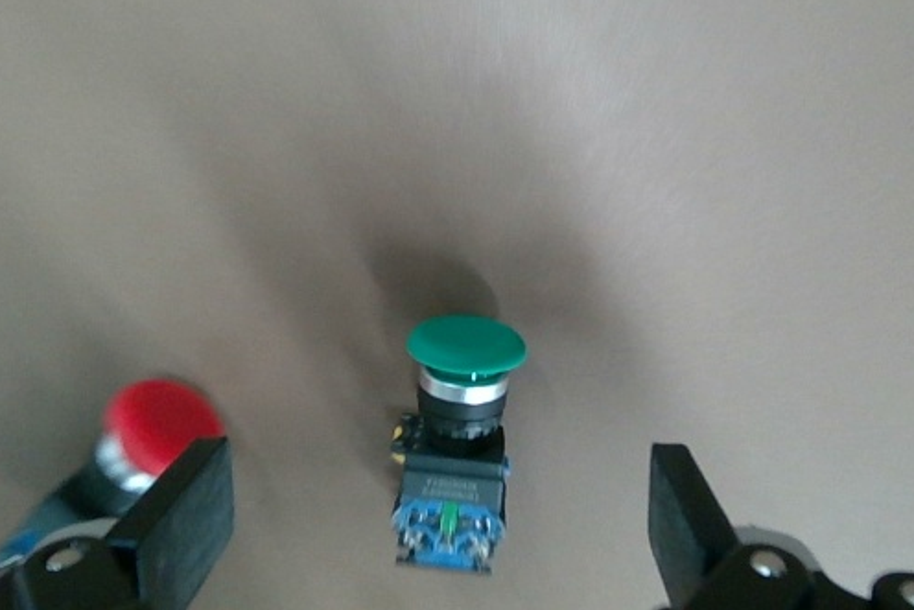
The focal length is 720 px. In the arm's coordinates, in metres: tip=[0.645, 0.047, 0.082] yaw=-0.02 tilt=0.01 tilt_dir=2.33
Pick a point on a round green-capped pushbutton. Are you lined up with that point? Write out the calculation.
Round green-capped pushbutton: at (459, 347)
Going straight down, the gripper lands at: (458, 376)
Error right in the image ≈ 0.000 m
Error up in the image ≈ 0.006 m
Image right, in the arm's axes = (cos(yaw), sin(yaw)) = (cos(-0.02), sin(-0.02)) = (1.000, -0.020)
Image up, in the arm's axes = (-sin(yaw), cos(yaw)) = (0.020, 1.000)
Move = error right × image right + error up × image up = 0.000 × (1.000, -0.020) + 0.006 × (0.020, 1.000) = (0.000, 0.006) m
New position = tip + move = (0.645, 0.047) + (0.000, 0.006) = (0.645, 0.053) m
Length of the move = √(0.000² + 0.006²) = 0.006 m
Lined up (within 0.02 m)? 0.006 < 0.02, so yes
